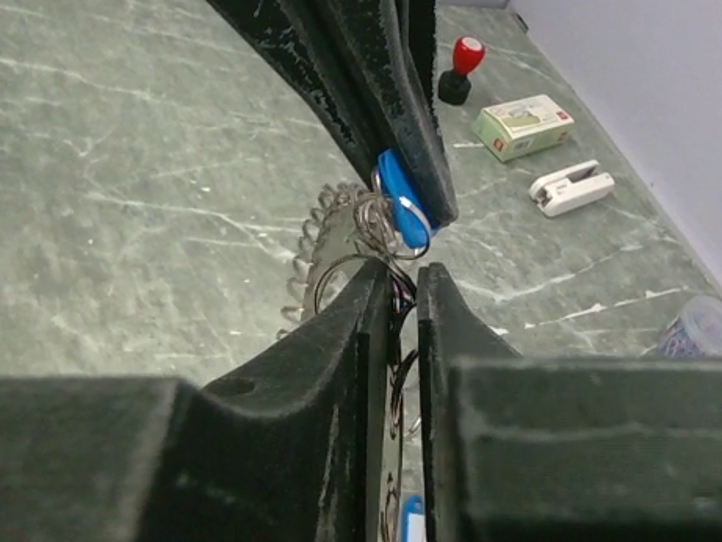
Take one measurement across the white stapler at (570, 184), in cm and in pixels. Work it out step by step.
Real span ≈ 4.2 cm
Opposite edges: (565, 169), (578, 206)
Apparent span = √((578 - 565)² + (206 - 169)²) = 39 px
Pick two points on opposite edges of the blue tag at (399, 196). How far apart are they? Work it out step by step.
Real span ≈ 2.1 cm
Opposite edges: (379, 158), (425, 247)
Apparent span = √((425 - 379)² + (247 - 158)²) = 100 px
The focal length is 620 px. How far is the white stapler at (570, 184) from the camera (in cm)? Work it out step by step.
Distance from the camera = focal length · real span / apparent span = 620 · 4.2 / 39 = 66.8 cm
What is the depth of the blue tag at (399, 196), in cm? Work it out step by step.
Distance from the camera = focal length · real span / apparent span = 620 · 2.1 / 100 = 13.0 cm
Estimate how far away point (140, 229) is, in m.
0.491
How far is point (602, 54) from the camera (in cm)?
81.4
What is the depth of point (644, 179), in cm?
77.0
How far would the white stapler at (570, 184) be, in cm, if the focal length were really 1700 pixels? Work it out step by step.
Distance from the camera = focal length · real span / apparent span = 1700 · 4.2 / 39 = 183.1 cm
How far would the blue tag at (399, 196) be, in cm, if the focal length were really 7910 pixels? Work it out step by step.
Distance from the camera = focal length · real span / apparent span = 7910 · 2.1 / 100 = 166.1 cm
